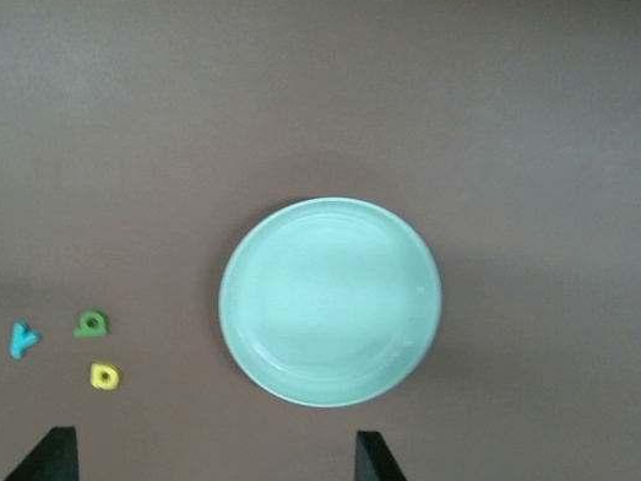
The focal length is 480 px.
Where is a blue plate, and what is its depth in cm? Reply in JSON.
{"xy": [331, 296], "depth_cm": 44.7}
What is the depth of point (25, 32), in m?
0.404
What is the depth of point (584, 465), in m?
0.490
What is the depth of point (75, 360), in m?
0.473
